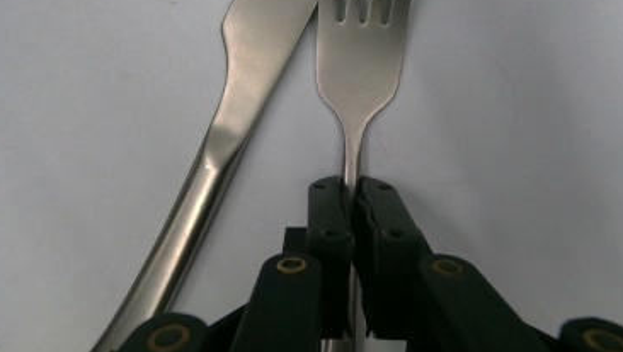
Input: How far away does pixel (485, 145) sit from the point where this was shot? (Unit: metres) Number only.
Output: 0.103
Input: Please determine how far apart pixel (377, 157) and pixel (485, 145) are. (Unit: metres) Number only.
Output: 0.030
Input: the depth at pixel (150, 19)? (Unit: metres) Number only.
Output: 0.103
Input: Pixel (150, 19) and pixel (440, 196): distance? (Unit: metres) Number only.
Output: 0.095
